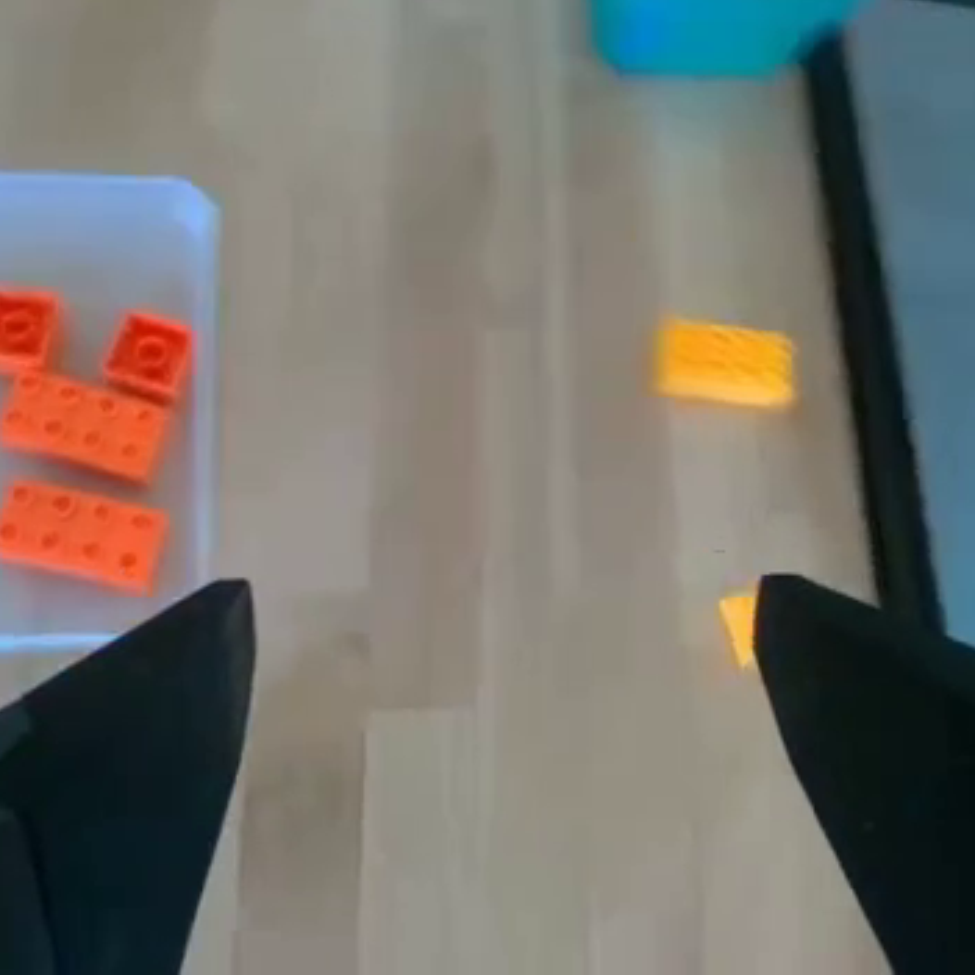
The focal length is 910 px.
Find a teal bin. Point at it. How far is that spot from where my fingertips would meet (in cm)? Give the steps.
Where the fingertips would meet: pixel (504, 629), depth ≈ 10.9 cm
Teal bin: pixel (687, 26), depth ≈ 47.3 cm
Ahead = object depth − fingertip depth = 47.3 − 10.9 = 36.4 cm
Right of the fingertips ≈ 13.2 cm
Down from the fingertips ≈ -25.4 cm
Distance = √(ahead² + right² + down²) = √(36.4² + 13.2² + (-25.4)²) = 46.3 cm
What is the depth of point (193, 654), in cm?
8.9
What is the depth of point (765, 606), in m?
0.10
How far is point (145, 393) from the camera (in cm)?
38.8
